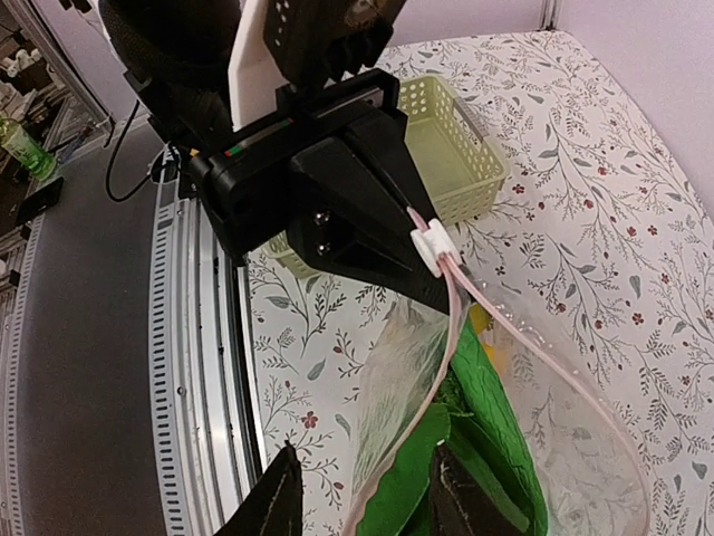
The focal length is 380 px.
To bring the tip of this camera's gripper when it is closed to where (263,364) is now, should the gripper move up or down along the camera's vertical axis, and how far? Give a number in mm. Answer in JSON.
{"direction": "down", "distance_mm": 64}

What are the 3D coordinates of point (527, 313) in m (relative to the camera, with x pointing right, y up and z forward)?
(0.195, -0.055, 0.410)

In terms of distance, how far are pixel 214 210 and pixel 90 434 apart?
1.626 feet

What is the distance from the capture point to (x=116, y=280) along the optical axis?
51.2 cm

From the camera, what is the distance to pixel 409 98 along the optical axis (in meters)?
0.516

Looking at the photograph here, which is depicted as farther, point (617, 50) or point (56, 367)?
point (617, 50)

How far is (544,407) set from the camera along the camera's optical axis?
1.187ft

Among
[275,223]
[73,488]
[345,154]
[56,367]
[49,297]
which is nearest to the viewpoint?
[345,154]

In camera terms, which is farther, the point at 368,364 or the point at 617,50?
the point at 617,50

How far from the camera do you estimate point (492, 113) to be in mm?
552

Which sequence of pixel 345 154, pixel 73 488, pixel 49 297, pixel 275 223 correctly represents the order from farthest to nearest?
pixel 49 297 > pixel 73 488 > pixel 275 223 > pixel 345 154

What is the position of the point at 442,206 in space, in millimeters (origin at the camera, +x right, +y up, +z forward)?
(94, 67, 417)

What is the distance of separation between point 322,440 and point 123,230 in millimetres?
468

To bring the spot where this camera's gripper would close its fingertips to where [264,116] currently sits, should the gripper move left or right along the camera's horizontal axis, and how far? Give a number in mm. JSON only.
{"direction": "left", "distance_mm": 38}

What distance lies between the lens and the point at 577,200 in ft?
1.519

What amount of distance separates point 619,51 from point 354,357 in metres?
0.716

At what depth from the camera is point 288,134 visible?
133 millimetres

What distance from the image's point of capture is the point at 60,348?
47.5 centimetres

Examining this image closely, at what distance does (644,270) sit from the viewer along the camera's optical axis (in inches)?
15.96

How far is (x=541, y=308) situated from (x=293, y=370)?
0.297m

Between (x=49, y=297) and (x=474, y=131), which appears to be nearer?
(x=474, y=131)

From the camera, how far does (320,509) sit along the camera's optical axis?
0.348 m

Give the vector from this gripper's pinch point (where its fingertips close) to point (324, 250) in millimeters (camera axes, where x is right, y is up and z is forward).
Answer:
(-16, 59, 67)

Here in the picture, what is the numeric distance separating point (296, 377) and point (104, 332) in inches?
12.44

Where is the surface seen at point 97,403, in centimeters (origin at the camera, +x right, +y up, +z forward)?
(-37.0, -19.5, 42.7)

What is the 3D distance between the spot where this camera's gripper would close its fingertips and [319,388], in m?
0.329

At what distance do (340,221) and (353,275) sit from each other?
0.94 inches
